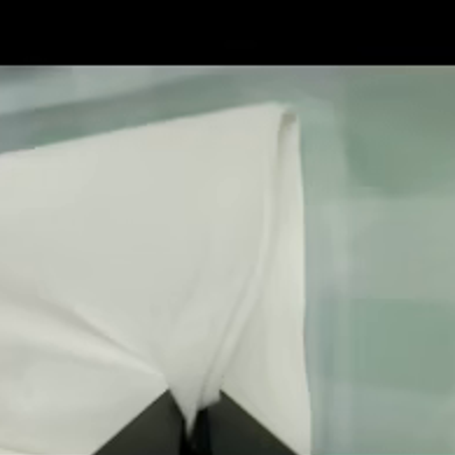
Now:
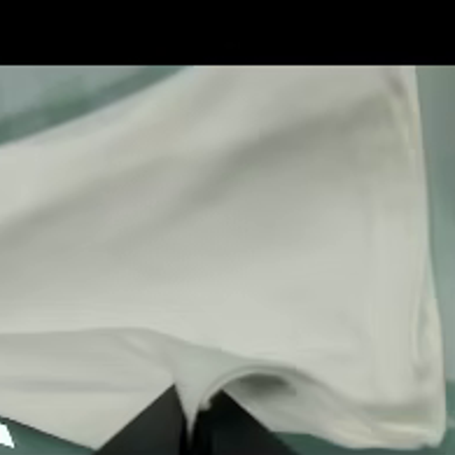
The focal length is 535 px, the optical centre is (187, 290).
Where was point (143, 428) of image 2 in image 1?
on the gripper
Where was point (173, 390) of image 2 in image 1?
on the gripper
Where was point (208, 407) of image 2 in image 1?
on the gripper
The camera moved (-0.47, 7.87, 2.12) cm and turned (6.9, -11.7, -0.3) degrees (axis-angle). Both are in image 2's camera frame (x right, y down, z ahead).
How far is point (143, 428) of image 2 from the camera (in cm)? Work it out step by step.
In image 1: it moves with the camera, so can't triangulate
Depth ≈ 14.8 cm
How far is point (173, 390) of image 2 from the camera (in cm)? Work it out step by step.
In image 1: it moves with the camera, so can't triangulate
Depth ≈ 18.2 cm
